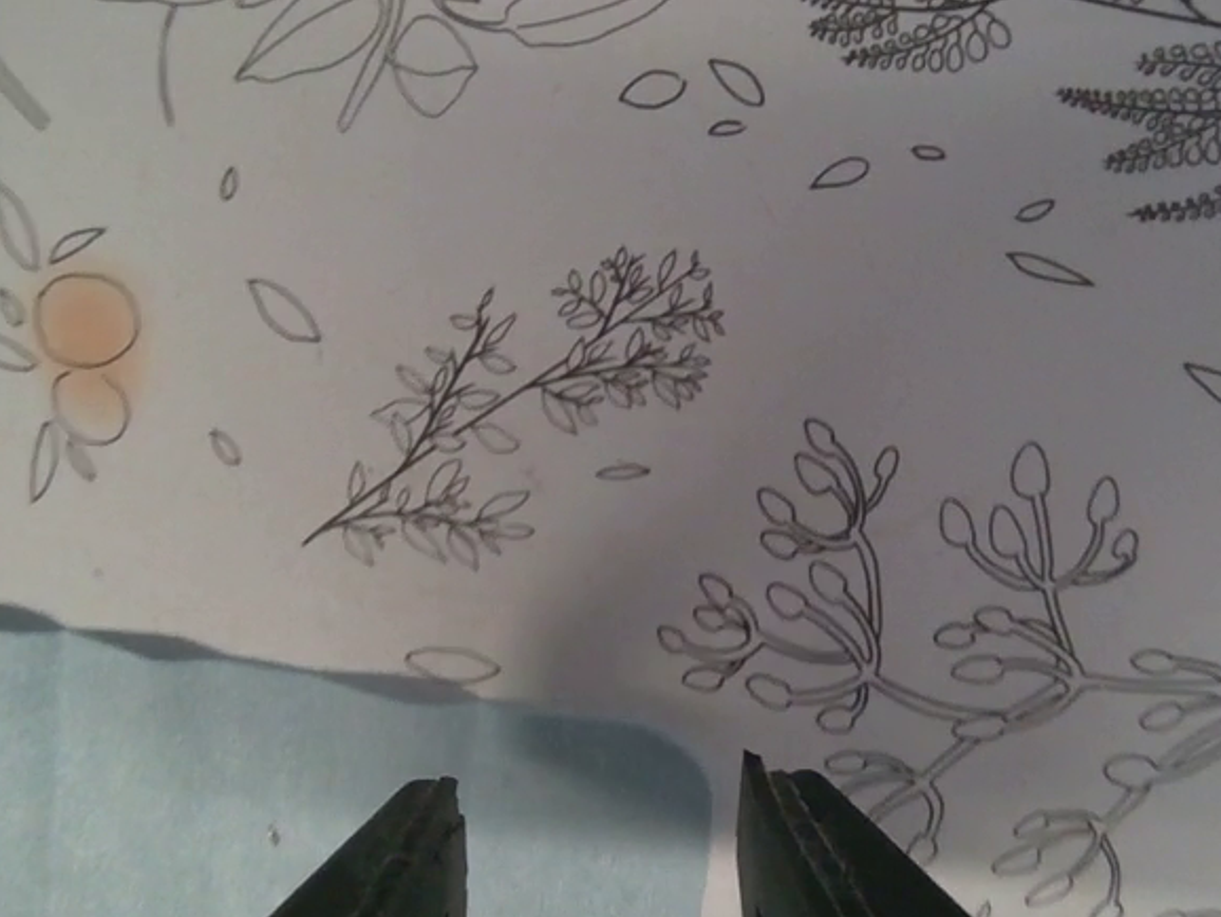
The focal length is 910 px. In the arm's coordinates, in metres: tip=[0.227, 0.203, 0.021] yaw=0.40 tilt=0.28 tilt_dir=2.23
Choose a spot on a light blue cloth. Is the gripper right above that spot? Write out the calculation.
Light blue cloth: at (22, 806)
Where the gripper would land: (630, 766)
Gap right in the picture ~ -0.082 m
Gap up in the picture ~ -0.008 m
Picture right, in the arm's axes = (cos(yaw), sin(yaw)) = (cos(0.40), sin(0.40)) = (0.921, 0.389)
Picture up, in the arm's axes = (-sin(yaw), cos(yaw)) = (-0.389, 0.921)
Move = gap right * picture right + gap up * picture up = -0.082 * (0.921, 0.389) + (-0.008) * (-0.389, 0.921) = (-0.072, -0.039) m
Target = tip + move = (0.227, 0.203) + (-0.072, -0.039) = (0.155, 0.164) m
Length of the move = sqrt((-0.072)**2 + (-0.039)**2) = 0.082 m
Lined up (within 0.02 m)? 0.082 >= 0.02, so no
